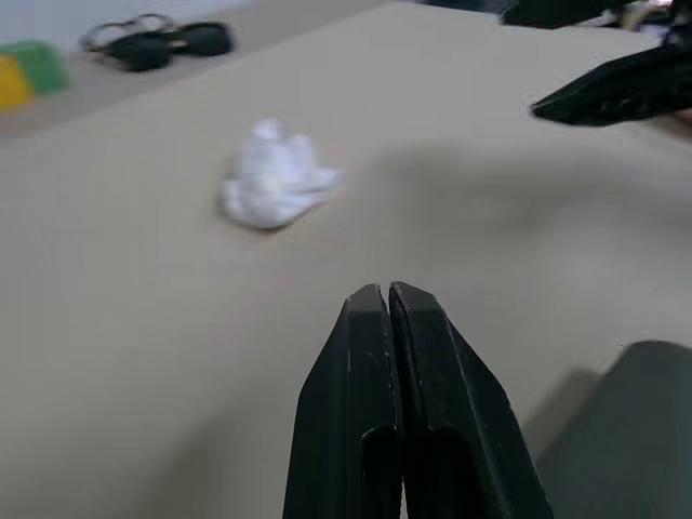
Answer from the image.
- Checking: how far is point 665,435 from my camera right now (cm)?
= 13.8
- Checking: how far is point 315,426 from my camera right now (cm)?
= 6.2
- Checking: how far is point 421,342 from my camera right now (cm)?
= 6.9
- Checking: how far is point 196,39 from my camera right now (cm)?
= 50.0
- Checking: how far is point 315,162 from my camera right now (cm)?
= 30.5
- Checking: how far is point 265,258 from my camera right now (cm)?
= 23.5
